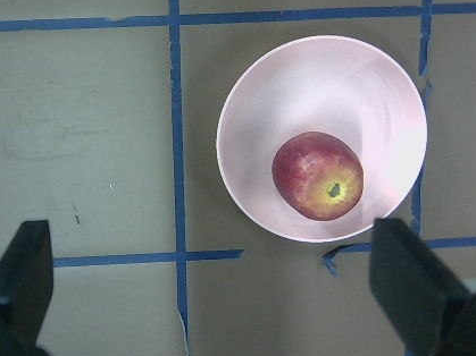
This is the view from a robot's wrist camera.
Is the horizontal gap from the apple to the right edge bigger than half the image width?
No.
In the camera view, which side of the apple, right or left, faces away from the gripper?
Right.
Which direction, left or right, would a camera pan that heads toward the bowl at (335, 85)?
Right.
